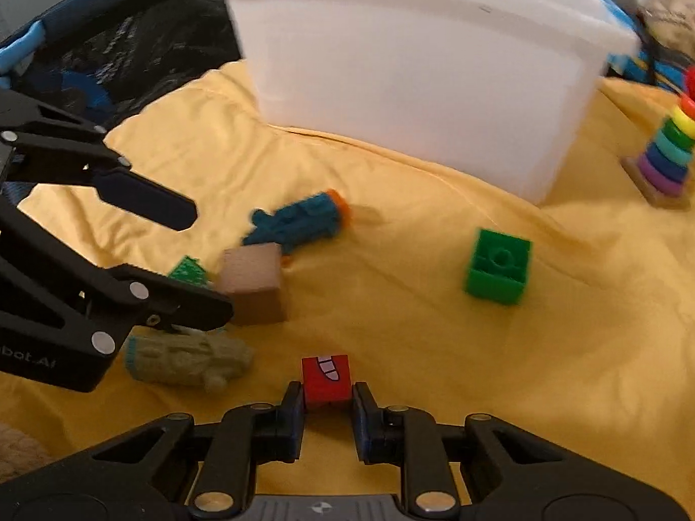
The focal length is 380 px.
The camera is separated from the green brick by 17.3 cm.
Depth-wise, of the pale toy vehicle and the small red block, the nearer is the small red block.
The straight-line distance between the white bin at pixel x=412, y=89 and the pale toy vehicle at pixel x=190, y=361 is 19.1 cm.
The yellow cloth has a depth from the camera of 16.5 cm.
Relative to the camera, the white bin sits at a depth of 19.5 cm.
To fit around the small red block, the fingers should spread 1.7 cm.
